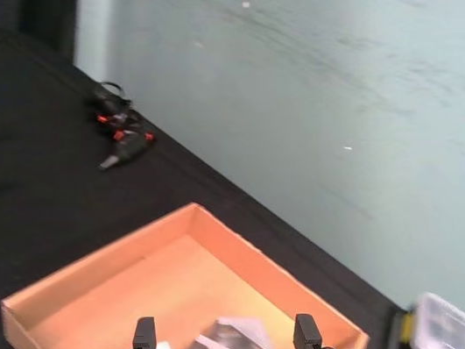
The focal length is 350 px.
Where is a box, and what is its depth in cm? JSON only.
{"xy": [185, 272], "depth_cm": 33.5}
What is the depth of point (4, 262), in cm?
28.3
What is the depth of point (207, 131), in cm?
84.8
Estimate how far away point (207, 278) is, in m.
0.34
